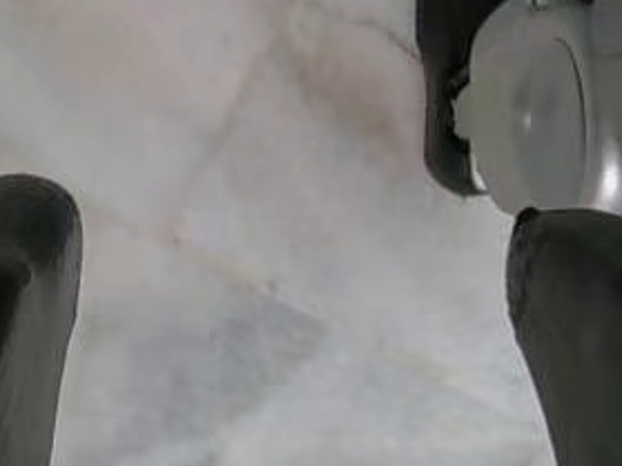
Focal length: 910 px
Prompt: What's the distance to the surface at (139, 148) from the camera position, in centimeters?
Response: Looks like 59.5cm.

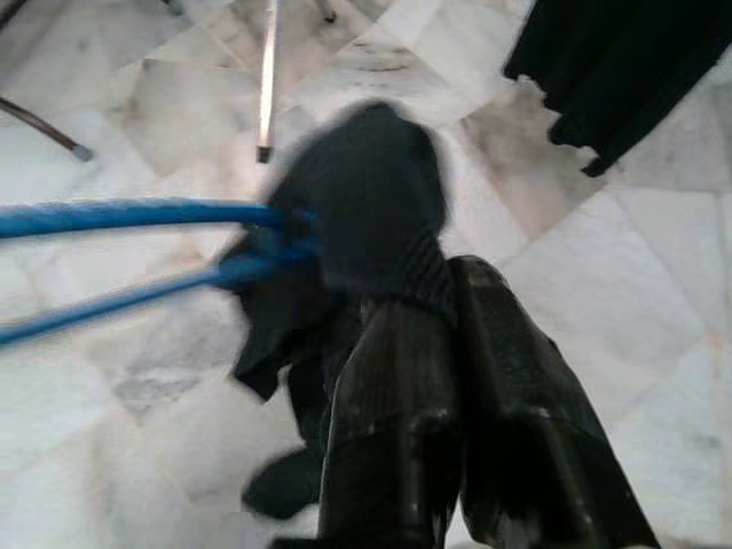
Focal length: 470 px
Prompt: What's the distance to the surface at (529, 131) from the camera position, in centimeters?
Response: Looks like 94.9cm.

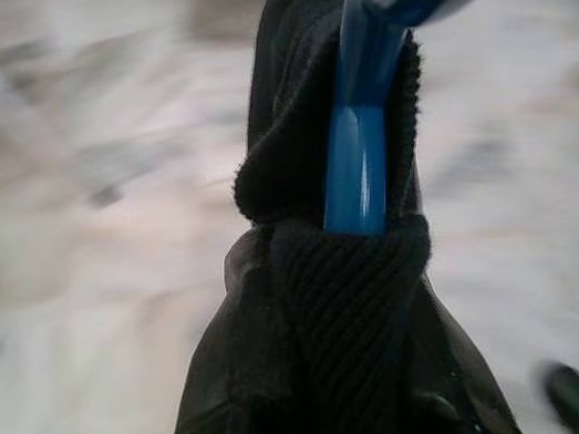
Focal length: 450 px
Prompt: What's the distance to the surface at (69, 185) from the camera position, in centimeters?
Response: Looks like 88.8cm.

